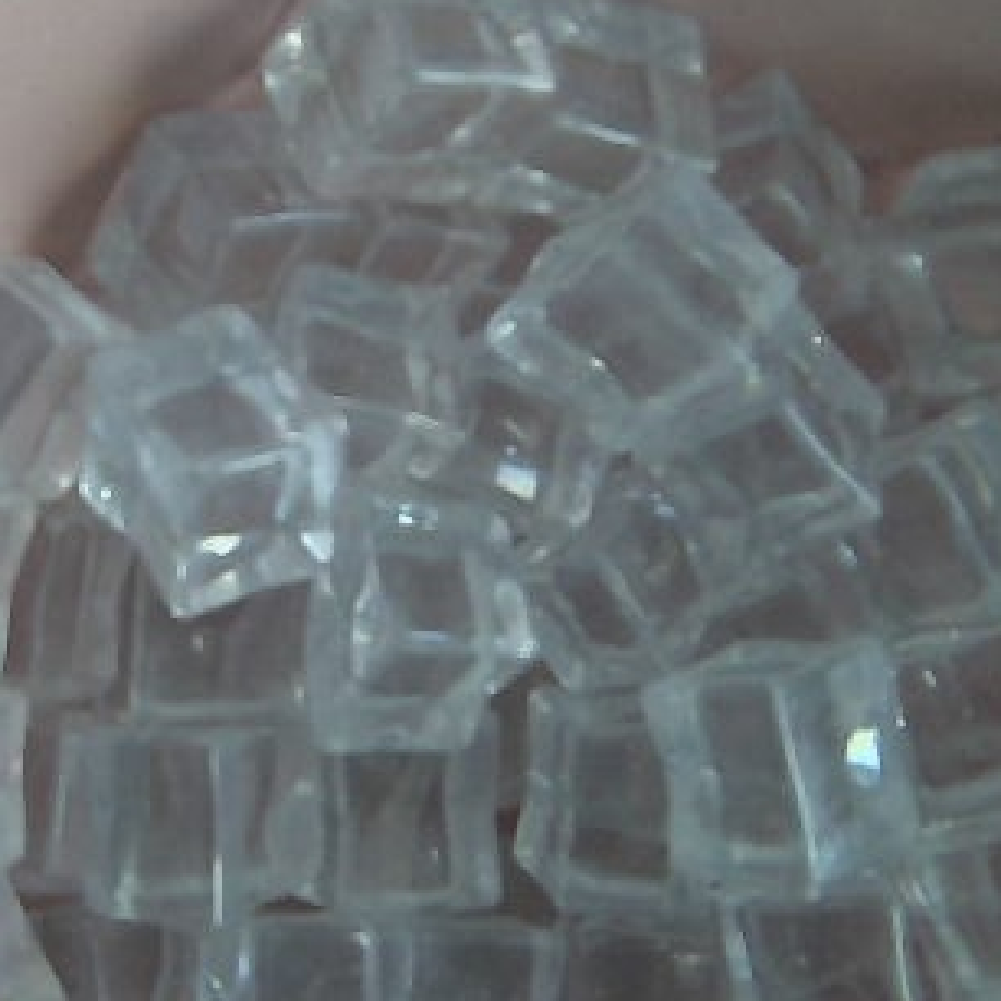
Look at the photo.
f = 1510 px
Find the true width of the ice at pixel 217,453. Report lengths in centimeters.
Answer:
The ice at pixel 217,453 is roughly 3.0 cm across.
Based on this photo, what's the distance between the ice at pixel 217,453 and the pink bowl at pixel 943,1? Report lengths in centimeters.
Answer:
The distance separating the ice at pixel 217,453 and the pink bowl at pixel 943,1 is roughly 9.1 cm.
